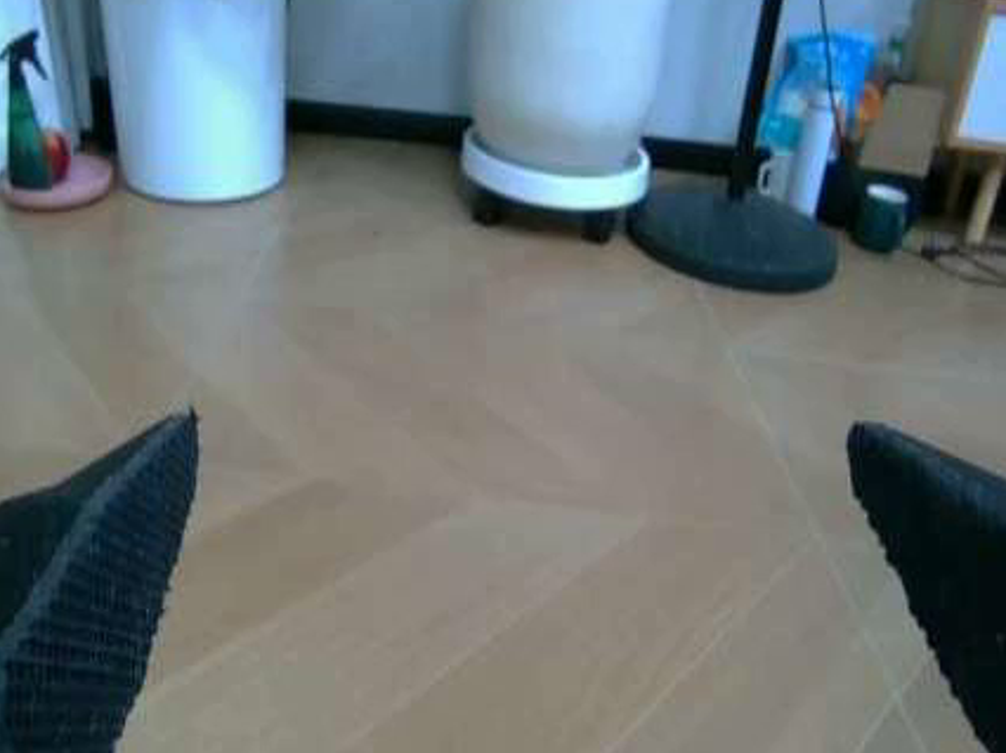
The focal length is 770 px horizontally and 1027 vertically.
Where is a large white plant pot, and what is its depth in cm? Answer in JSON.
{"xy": [194, 20], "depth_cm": 141.4}
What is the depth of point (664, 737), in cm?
66.9
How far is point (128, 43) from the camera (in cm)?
144.7
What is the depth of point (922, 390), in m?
1.16
